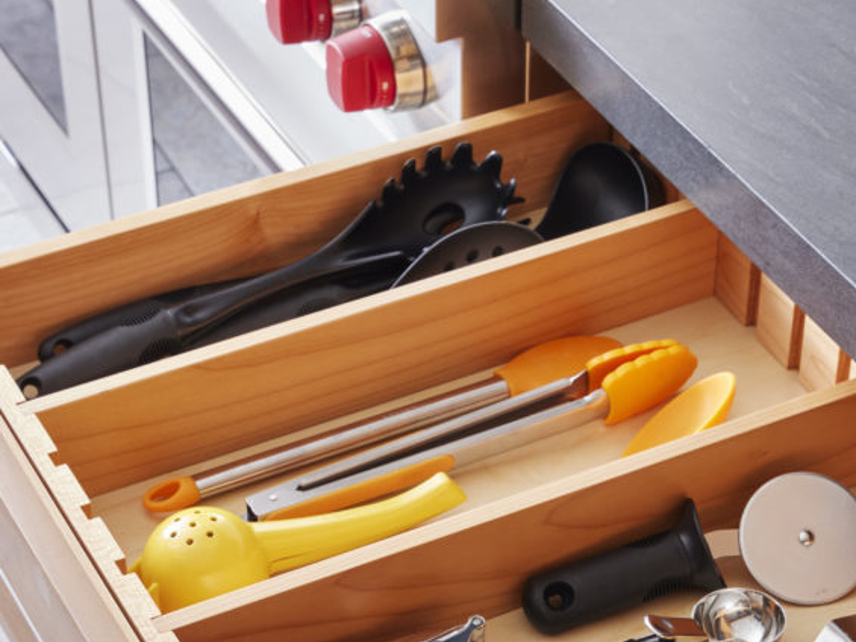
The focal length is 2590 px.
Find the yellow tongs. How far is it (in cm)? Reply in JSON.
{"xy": [493, 429], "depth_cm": 148.9}
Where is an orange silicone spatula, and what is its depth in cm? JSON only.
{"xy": [387, 424], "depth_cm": 148.0}
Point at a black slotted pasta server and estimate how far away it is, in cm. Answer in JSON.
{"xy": [340, 259], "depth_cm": 155.6}
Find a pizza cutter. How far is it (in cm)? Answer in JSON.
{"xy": [671, 560], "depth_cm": 140.5}
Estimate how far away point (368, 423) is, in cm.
148.7
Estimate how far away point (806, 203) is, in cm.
136.9
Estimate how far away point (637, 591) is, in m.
1.402
